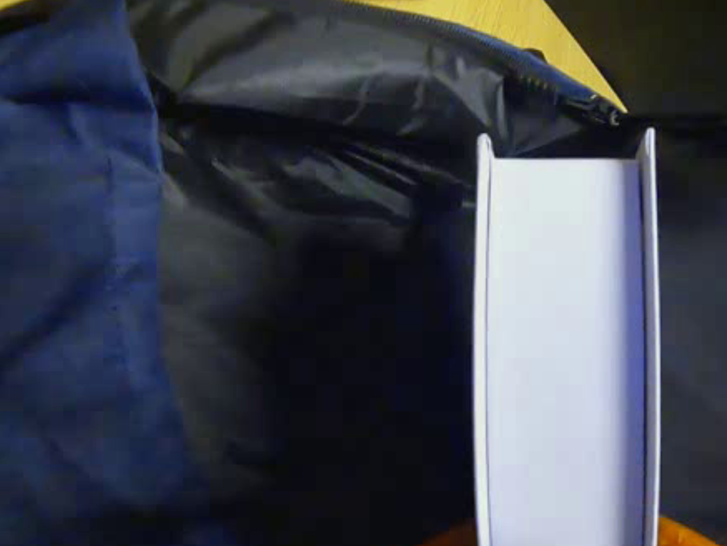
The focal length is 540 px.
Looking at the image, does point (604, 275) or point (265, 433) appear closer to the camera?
point (604, 275)

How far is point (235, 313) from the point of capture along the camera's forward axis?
6.58 inches

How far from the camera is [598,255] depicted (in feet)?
0.322

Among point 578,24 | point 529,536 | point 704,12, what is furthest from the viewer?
point 578,24

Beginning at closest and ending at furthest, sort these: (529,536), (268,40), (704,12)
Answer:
(529,536) → (268,40) → (704,12)

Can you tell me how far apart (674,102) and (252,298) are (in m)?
0.540

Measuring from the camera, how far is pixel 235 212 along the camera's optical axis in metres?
0.173

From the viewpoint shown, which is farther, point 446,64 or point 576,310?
point 446,64

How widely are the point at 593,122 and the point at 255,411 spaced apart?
0.155 m

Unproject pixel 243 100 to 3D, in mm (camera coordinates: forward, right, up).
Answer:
(153, -41, 58)

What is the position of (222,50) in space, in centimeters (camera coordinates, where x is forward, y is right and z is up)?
(14.7, -5.0, 7.4)

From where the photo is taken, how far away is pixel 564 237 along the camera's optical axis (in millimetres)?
101

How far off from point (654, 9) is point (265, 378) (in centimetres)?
46.2

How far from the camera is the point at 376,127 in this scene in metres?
0.176

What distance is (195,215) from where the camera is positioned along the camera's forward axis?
0.542 ft

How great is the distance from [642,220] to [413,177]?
11.1 centimetres

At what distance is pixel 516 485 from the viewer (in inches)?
3.73

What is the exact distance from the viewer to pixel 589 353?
94 mm

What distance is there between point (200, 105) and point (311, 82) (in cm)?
3.6

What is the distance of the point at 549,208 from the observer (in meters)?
0.104

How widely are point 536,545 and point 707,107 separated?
1.894 ft

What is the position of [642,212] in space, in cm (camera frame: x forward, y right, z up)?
(9.7, 5.7, 1.5)

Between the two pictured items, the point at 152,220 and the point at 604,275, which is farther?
the point at 152,220
